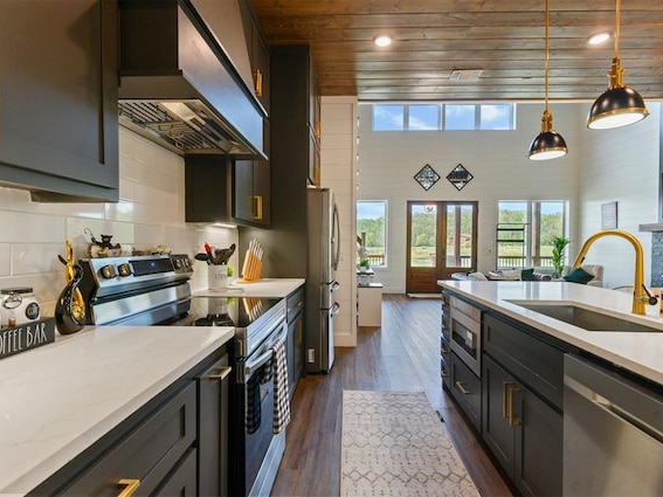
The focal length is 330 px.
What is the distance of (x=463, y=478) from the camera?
5.63 feet

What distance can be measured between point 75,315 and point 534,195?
9759 millimetres

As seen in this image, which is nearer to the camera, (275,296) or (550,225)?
(275,296)

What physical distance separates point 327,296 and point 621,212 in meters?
7.23

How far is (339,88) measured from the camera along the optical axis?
3.76m

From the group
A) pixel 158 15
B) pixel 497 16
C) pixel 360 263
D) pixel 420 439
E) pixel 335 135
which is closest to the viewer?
pixel 158 15

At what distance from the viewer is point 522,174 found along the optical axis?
27.9 ft

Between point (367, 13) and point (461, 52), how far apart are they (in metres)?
0.98

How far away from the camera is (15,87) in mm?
728

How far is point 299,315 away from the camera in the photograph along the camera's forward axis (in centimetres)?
283

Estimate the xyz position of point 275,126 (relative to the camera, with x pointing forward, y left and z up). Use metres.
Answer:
(3.06, 0.51, 1.11)

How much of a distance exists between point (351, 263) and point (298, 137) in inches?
62.6

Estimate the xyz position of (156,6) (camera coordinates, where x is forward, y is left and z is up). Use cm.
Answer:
(110, 56, 78)

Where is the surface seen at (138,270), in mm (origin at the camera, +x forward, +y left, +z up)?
(1468, 830, -96)

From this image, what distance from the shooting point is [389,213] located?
28.6 feet

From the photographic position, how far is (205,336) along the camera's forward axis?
3.64 feet

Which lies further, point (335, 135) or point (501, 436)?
point (335, 135)

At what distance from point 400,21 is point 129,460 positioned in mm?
3037

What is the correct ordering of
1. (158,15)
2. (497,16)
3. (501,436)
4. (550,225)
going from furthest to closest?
(550,225) > (497,16) > (501,436) > (158,15)

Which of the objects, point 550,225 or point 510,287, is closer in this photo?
point 510,287

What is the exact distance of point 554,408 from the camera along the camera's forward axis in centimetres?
121

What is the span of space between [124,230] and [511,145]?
9314 millimetres

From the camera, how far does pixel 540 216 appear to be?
8510 mm
